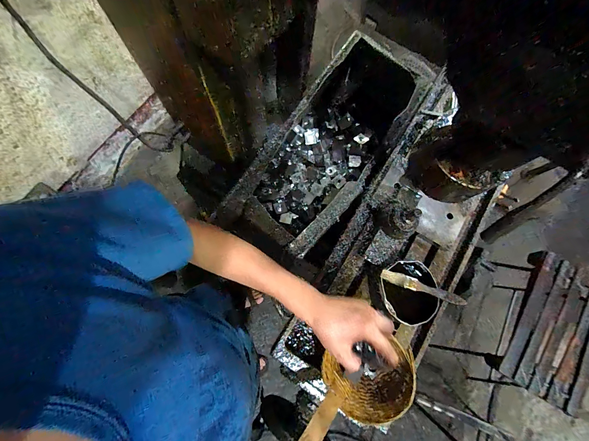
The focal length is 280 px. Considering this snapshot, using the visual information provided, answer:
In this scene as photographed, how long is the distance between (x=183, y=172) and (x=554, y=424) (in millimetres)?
1965

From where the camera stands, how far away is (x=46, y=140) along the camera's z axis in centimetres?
103.4

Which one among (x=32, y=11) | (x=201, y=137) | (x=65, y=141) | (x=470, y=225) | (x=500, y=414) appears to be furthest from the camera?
(x=500, y=414)

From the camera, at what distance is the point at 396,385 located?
459mm

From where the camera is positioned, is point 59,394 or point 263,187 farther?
point 263,187

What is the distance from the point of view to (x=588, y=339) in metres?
0.833

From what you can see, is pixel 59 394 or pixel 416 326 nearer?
pixel 59 394

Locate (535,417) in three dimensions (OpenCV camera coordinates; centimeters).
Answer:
(116.0, 95.0, 133.8)

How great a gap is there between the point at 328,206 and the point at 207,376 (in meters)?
0.347

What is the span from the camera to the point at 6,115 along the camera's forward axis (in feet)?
2.908

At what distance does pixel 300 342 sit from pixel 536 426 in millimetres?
1575

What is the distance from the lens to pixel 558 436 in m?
1.292

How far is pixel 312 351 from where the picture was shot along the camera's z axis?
52.3cm

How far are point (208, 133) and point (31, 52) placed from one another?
0.700 metres

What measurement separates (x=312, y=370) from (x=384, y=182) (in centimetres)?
38.1

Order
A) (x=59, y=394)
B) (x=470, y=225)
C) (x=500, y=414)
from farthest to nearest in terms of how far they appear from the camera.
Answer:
(x=500, y=414), (x=470, y=225), (x=59, y=394)

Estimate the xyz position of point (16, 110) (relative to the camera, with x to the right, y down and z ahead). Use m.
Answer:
(-0.902, -0.357, 0.900)

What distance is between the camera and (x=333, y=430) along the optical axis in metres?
1.255

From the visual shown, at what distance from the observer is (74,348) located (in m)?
0.180

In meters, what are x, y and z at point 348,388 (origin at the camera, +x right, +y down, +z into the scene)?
(0.088, 0.274, 0.453)

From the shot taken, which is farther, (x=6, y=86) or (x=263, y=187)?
(x=6, y=86)

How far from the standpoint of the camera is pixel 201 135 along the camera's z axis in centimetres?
66.0

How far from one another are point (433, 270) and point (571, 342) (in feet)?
2.132
